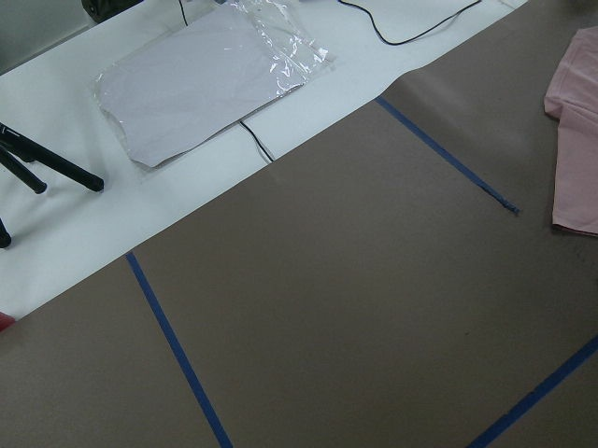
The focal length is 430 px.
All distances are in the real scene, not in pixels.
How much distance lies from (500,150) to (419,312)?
0.242 m

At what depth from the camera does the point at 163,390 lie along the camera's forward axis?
0.462 metres

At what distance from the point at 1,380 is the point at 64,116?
1.807 ft

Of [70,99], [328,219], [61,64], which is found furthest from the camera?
[61,64]

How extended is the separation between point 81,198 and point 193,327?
0.395m

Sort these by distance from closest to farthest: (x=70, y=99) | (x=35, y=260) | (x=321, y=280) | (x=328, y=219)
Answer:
(x=321, y=280)
(x=328, y=219)
(x=35, y=260)
(x=70, y=99)

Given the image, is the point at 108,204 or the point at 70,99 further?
the point at 70,99

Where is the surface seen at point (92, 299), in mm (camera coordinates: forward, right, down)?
(530, -253, 89)

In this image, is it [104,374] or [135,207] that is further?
[135,207]

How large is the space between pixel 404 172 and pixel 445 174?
5.0 cm

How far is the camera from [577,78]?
58.7cm

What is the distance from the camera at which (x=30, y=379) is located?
0.490m

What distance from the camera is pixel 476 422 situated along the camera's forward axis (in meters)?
0.405

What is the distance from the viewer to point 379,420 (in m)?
0.418

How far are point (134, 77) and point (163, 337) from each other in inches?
23.56

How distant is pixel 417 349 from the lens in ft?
1.462

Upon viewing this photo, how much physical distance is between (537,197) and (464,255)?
4.63 inches

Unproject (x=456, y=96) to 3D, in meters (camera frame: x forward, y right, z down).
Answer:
(0.605, 0.218, -0.181)

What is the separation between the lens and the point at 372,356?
17.68 inches

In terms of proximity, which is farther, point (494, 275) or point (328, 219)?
point (328, 219)

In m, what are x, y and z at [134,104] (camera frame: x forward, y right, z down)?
(0.837, -0.318, -0.236)

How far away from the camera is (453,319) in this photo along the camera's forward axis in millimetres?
455

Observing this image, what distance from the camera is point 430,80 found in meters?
0.626
